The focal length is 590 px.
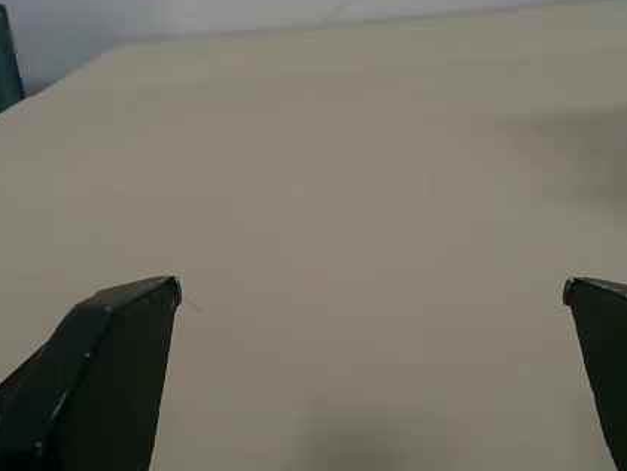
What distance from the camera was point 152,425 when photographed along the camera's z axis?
0.288ft

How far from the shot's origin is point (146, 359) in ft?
0.279

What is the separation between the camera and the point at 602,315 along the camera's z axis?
0.090 m

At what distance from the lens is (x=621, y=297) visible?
0.084 metres

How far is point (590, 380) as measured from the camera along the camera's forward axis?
0.093 meters

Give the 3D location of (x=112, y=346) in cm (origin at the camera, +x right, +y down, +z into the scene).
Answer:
(-2.5, 1.4, 7.3)

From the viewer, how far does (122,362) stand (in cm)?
7.5

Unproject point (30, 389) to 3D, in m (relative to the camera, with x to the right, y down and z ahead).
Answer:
(-0.031, 0.017, 0.064)

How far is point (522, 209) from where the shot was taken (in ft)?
0.835

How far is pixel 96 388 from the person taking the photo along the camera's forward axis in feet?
0.222

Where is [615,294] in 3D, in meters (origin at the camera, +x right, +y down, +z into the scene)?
(0.045, 0.009, 0.086)

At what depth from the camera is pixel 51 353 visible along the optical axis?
6.8cm
